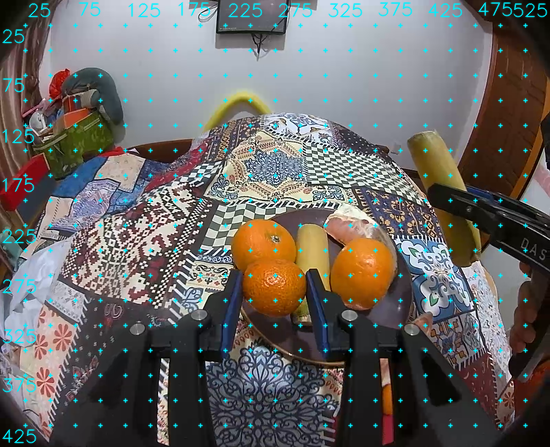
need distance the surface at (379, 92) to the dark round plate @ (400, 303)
59.3 in.

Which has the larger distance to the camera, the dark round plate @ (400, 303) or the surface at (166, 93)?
The surface at (166, 93).

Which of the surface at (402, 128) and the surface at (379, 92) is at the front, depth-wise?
The surface at (379, 92).

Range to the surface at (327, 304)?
3.3 in.

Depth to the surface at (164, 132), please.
48.3 in.

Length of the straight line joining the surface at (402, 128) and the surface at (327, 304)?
70.4 in.

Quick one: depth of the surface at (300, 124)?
20.2 in.

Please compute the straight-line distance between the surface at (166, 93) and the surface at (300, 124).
42.7 in.

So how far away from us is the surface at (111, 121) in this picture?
39.3 in.

